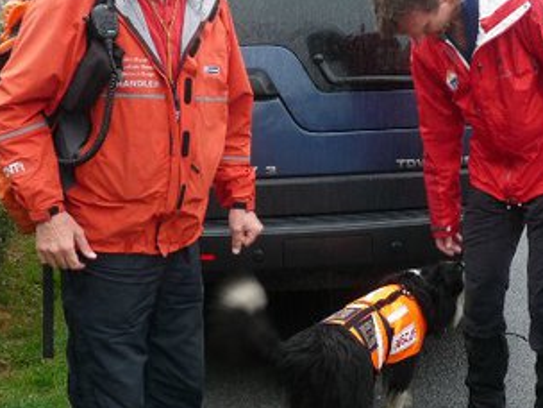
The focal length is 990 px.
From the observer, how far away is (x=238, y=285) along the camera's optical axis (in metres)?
4.61

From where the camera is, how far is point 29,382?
4.81 meters

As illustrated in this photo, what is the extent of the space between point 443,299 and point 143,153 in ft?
6.42

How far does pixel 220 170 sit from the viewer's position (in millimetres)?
3485

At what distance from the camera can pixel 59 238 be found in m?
2.86

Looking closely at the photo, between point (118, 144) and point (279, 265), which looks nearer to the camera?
point (118, 144)

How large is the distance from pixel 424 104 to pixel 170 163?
128cm

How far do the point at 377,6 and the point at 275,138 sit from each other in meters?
1.15

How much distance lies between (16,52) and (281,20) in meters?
1.89

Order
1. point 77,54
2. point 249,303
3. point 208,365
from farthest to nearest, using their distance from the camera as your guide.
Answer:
point 208,365 → point 249,303 → point 77,54

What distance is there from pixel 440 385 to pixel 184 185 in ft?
7.49

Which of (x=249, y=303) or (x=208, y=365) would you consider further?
(x=208, y=365)

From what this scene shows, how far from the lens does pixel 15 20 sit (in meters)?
3.07

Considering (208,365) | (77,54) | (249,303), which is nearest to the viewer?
(77,54)

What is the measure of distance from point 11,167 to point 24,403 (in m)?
2.02

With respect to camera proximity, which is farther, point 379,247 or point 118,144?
point 379,247

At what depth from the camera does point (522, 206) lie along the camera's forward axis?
12.2ft

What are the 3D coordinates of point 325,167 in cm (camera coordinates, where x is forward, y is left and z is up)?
(460, -25, 17)

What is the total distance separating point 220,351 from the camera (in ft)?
17.4

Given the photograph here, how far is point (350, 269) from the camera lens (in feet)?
15.4

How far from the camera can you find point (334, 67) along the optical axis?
4.57 meters

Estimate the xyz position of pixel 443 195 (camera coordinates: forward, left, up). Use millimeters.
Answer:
(4035, -707, 33)

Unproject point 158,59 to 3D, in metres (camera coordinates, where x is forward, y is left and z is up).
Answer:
(2.98, 0.33, 0.42)
